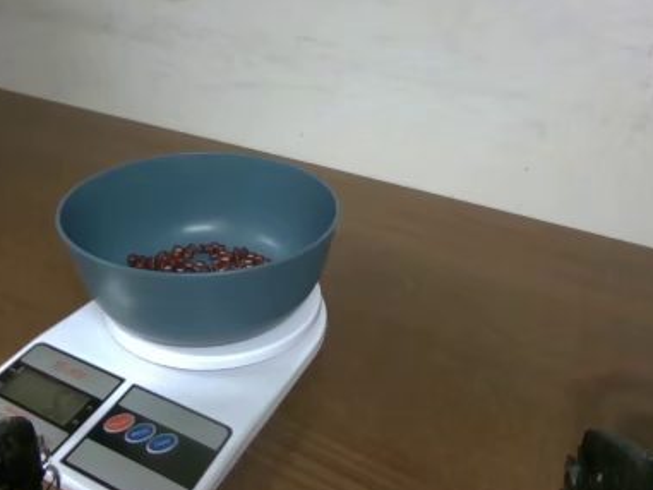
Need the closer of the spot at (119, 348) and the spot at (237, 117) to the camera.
The spot at (119, 348).

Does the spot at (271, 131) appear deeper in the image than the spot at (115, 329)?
yes

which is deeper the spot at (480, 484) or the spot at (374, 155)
The spot at (374, 155) is farther.

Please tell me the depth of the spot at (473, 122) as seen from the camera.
Approximately 23.3 inches.

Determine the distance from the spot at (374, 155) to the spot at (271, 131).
Roughly 5.5 inches.

